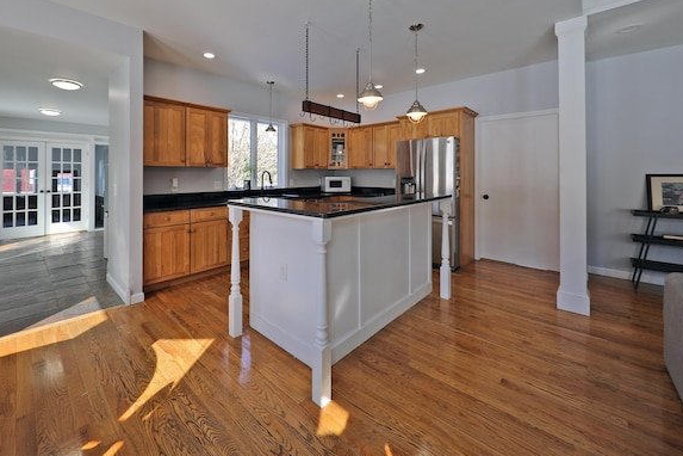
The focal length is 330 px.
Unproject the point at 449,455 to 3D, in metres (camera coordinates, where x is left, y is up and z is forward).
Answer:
(-0.51, -1.06, 1.50)

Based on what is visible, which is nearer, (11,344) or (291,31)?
(11,344)

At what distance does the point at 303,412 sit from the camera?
71.7 inches

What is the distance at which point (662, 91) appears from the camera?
3.57 meters

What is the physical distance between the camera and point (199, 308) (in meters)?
3.35

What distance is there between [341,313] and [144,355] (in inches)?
57.7

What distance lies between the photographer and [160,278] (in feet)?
12.7

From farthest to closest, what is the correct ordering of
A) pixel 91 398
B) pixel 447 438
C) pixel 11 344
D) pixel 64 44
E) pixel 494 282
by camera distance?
pixel 494 282
pixel 64 44
pixel 11 344
pixel 91 398
pixel 447 438

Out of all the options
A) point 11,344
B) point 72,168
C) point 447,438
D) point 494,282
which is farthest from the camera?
point 72,168

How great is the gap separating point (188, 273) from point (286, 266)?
2.31m

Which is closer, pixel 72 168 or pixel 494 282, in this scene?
pixel 494 282

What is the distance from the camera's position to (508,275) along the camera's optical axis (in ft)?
14.0

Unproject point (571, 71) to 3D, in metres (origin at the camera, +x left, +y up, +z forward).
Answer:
(-2.11, 1.43, 2.95)

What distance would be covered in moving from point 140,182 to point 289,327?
2326 mm

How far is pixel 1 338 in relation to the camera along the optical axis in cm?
271

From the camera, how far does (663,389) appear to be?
1886 mm

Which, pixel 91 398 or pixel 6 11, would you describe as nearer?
pixel 91 398

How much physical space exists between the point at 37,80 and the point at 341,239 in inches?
192

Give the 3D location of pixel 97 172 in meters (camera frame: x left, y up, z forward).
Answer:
(5.85, 1.33, 8.19)

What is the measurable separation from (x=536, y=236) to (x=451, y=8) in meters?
3.18

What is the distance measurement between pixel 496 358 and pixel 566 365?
45cm

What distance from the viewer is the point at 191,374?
7.19ft

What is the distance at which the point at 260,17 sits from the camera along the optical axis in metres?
3.16
